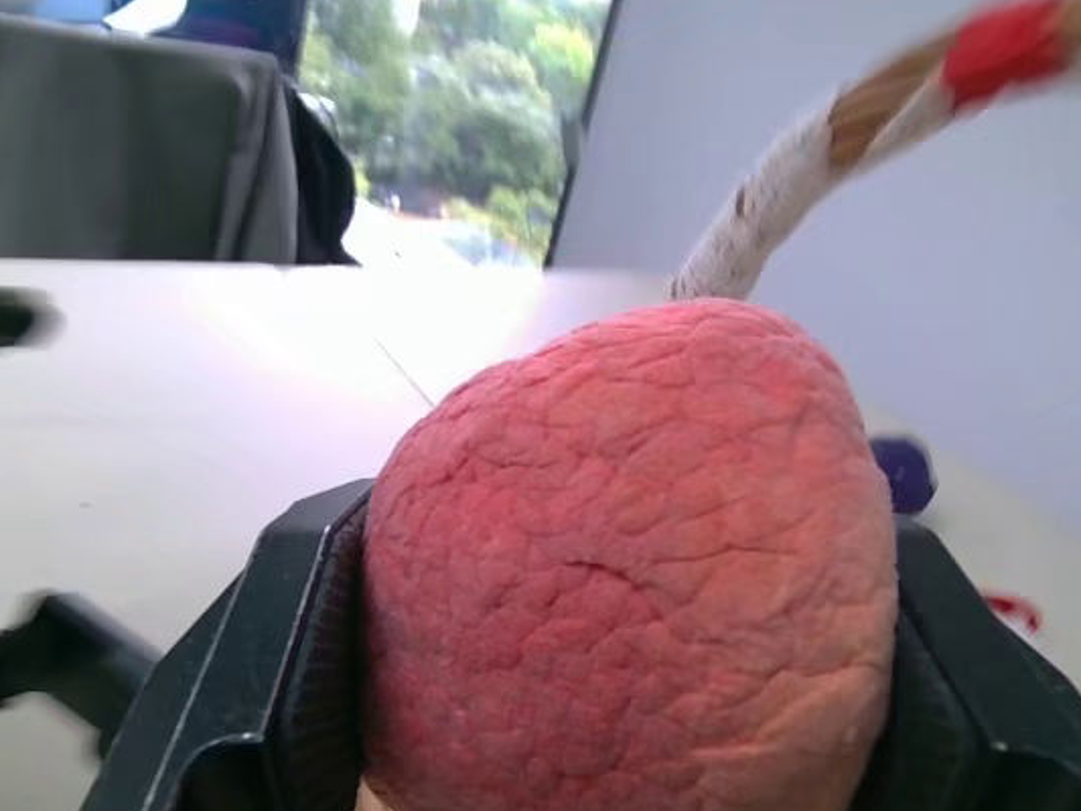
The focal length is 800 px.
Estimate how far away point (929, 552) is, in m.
0.074
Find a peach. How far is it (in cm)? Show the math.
Pixel: (627, 599)
Edge pixels: (368, 602), (895, 602)
Span in pixels = 895 - 368 = 527 px
True span ≈ 4.5 cm
Distance = focal length * true span / span in pixels = 800 * 4.5 / 527 = 6.8 cm
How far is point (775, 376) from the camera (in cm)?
7.0
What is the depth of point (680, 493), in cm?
6.5
